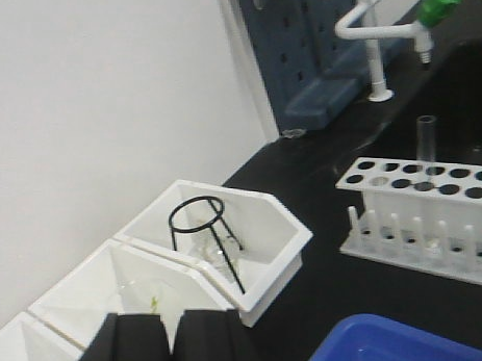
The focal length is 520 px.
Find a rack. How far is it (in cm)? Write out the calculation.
Position in the image: (428, 213)
Opposite edges: (421, 270), (437, 162)
Size in the image = sqrt((437 - 421)^2 + (270 - 162)^2) = 109 px
Actual size ≈ 13.6 cm
Depth = focal length * actual size / size in the image = 520 * 13.6 / 109 = 64.9 cm
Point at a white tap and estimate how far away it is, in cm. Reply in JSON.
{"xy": [371, 35], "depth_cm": 83.4}
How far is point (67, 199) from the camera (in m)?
0.775
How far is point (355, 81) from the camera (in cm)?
102.3
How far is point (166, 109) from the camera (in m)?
0.871
